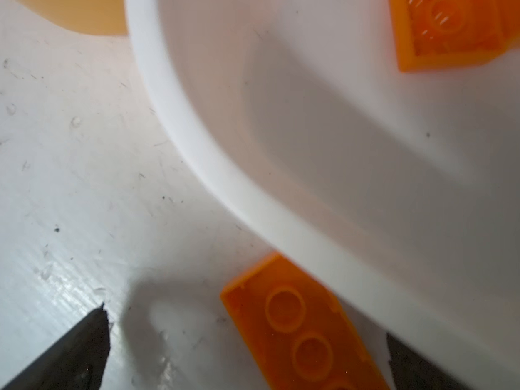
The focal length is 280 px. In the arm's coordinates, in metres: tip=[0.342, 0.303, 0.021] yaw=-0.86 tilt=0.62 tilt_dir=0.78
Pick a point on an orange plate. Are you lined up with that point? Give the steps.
Orange plate: pixel (305, 347)
Where the gripper would land, going straight down: (245, 321)
Error right in the picture ≈ 0.019 m
Error up in the picture ≈ -0.006 m
Picture right, in the arm's axes = (cos(yaw), sin(yaw)) = (cos(-0.86), sin(-0.86)) = (0.652, -0.758)
Picture up, in the arm's axes = (-sin(yaw), cos(yaw)) = (0.758, 0.652)
Move = error right × picture right + error up × picture up = 0.019 × (0.652, -0.758) + (-0.006) × (0.758, 0.652) = (0.008, -0.018) m
New position = tip + move = (0.342, 0.303) + (0.008, -0.018) = (0.350, 0.285) m
Length of the move = √(0.008² + (-0.018)²) = 0.01970 m
Lined up (within 0.02 m)? 0.01970 < 0.02, so yes
